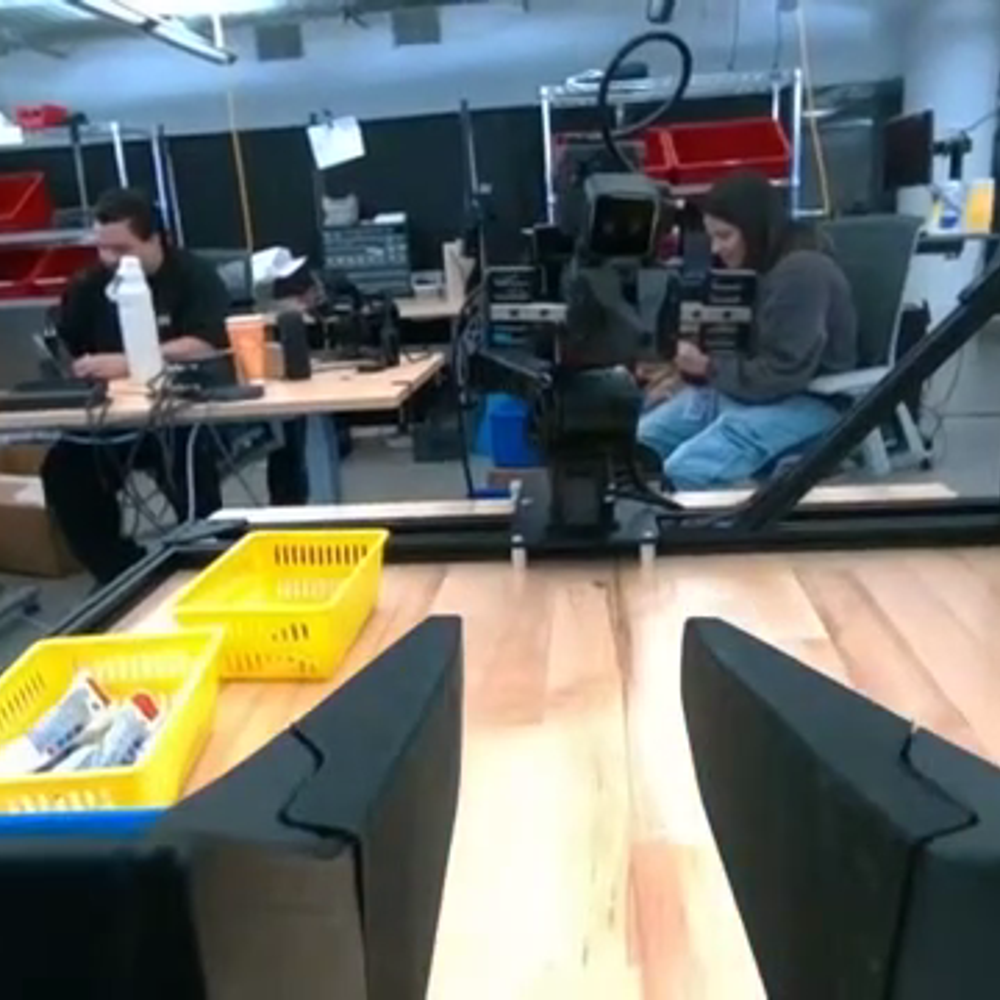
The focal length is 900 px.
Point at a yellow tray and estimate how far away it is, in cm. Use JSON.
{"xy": [287, 623], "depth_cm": 56.4}
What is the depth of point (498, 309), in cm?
58.6
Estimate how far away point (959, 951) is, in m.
0.053
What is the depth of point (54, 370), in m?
2.304
